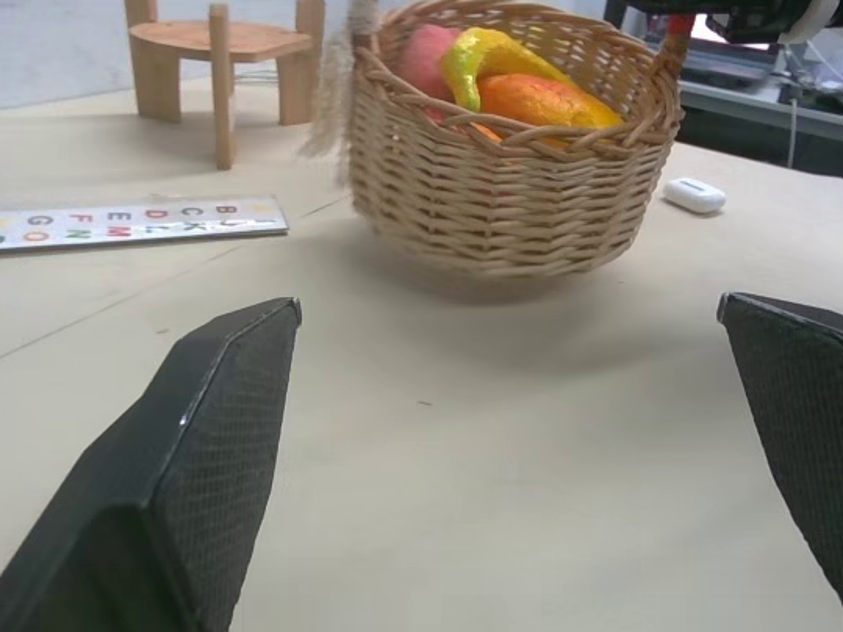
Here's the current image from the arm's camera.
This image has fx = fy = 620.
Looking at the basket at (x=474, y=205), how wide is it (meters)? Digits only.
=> 0.186
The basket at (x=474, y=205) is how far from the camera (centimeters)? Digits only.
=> 32.8
